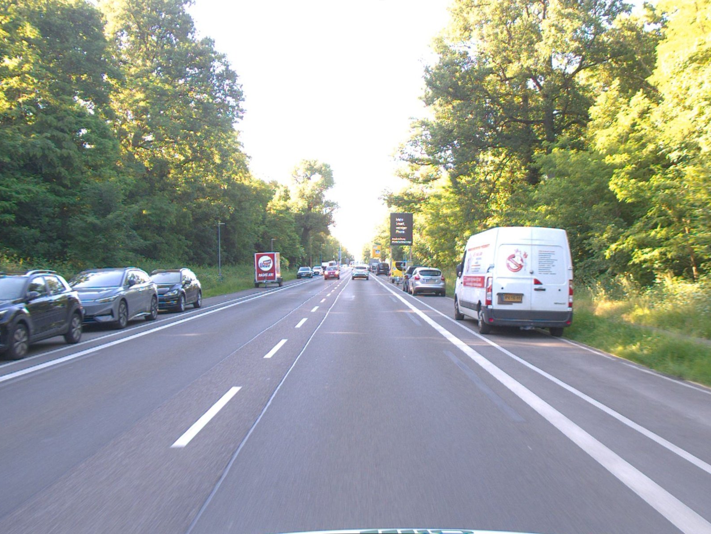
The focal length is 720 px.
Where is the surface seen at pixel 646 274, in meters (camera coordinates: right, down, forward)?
(11.11, 0.29, 27.03)

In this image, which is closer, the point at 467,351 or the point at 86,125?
the point at 467,351

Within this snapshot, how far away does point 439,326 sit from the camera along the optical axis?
741 inches

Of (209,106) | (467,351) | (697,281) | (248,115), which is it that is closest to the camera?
(467,351)

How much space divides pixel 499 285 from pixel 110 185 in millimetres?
26214

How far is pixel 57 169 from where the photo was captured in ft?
120

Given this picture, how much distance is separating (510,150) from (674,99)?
483 inches

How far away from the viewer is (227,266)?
7642 cm

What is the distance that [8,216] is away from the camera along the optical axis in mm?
32526

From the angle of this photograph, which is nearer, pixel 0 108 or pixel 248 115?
pixel 0 108

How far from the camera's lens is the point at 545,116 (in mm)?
45756

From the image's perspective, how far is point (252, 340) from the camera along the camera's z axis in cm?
1514

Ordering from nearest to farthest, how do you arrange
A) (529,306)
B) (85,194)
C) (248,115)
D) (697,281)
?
(529,306)
(697,281)
(85,194)
(248,115)

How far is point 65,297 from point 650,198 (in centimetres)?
1857

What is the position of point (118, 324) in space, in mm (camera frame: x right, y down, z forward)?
(-6095, 1410, 18676)

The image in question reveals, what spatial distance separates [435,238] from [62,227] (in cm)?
4634

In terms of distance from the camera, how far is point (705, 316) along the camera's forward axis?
18.2 meters

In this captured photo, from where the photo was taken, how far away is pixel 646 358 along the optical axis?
12.4m

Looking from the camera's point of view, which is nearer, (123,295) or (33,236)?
(123,295)

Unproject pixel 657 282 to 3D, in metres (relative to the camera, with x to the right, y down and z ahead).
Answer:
(11.45, 0.56, 26.90)

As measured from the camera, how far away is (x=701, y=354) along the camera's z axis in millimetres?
11465

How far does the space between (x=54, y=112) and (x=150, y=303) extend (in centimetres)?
2221

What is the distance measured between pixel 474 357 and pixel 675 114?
96.0 ft
